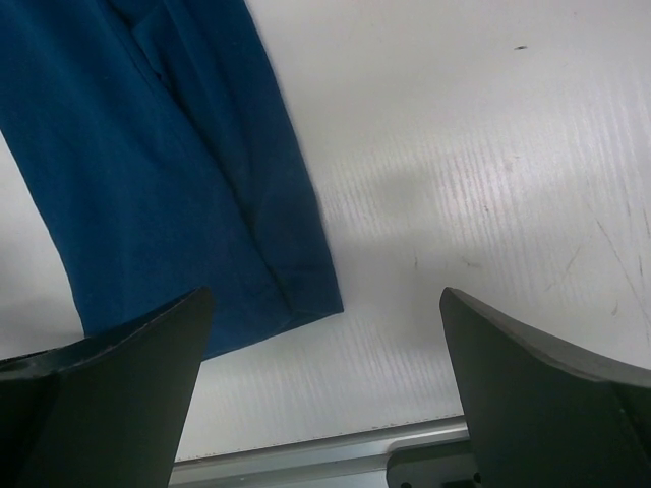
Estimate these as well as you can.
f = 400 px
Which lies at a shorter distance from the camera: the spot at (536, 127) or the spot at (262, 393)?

spot at (536, 127)

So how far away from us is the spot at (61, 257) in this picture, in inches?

10.4

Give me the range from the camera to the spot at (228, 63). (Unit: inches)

8.6

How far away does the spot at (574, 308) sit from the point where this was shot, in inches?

8.1

